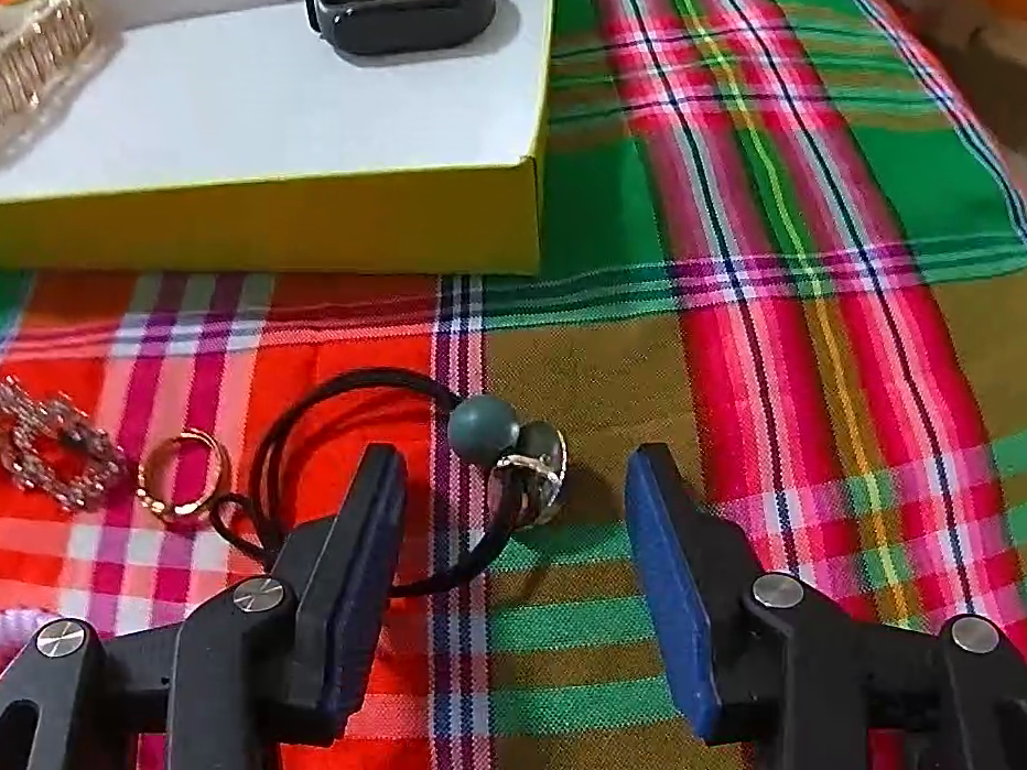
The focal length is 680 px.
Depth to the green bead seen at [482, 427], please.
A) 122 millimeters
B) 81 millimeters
A
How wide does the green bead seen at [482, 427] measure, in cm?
1.3 centimeters.
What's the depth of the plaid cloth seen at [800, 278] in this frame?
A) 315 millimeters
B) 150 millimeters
B
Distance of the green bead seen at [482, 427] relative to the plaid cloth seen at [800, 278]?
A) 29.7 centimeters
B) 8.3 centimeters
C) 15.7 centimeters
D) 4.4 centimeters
B
